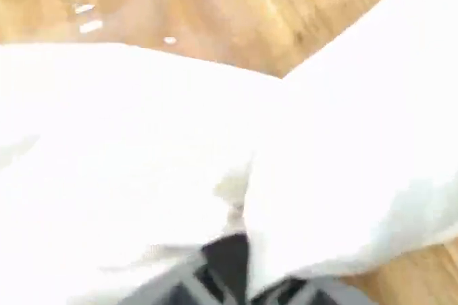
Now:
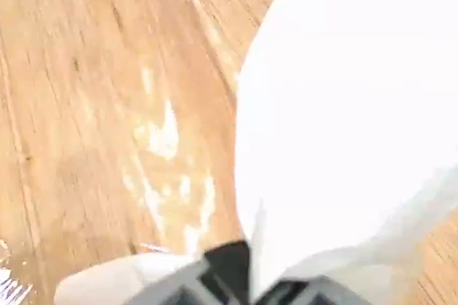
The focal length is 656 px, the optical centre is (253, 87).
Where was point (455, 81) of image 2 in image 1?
moved
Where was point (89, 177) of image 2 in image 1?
out of view
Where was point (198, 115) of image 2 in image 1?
out of view
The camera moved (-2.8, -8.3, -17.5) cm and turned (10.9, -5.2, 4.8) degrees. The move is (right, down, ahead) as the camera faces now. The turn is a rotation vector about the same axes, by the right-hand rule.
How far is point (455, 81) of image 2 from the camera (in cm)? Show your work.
Same point in image 1: it moved, so can't triangulate
Depth by eye ≈ 12.1 cm
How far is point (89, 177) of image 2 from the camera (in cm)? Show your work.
Same point in image 1: out of view, so can't triangulate
Depth by eye ≈ 35.7 cm
